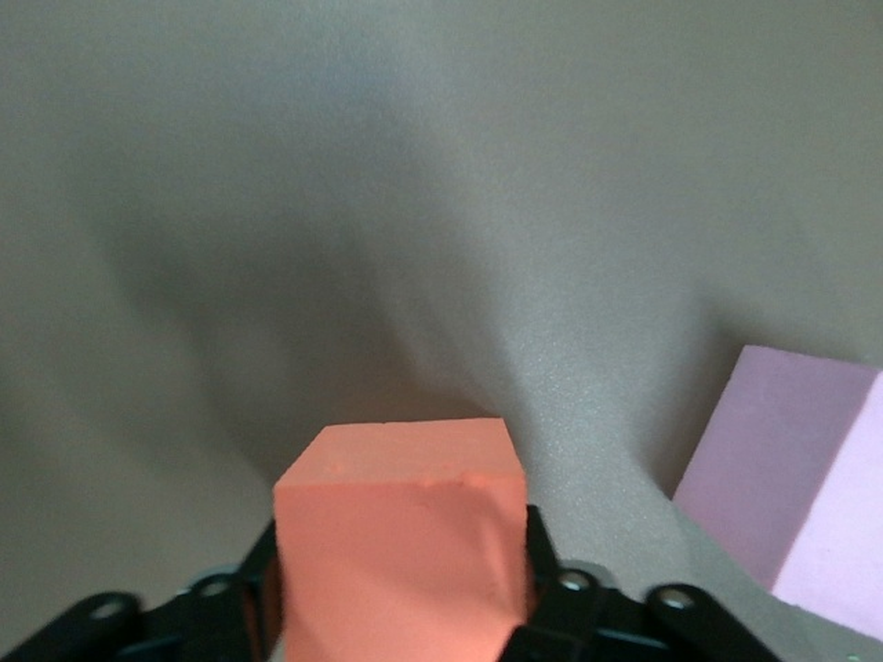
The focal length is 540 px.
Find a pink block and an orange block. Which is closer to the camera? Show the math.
Pink block: pixel (782, 479), depth ≈ 14.3 cm
Orange block: pixel (403, 516), depth ≈ 12.1 cm
Compare the depths: 12.1 < 14.3
Closer: orange block
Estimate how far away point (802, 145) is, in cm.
18.0
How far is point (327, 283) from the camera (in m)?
0.181
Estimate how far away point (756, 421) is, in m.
0.162
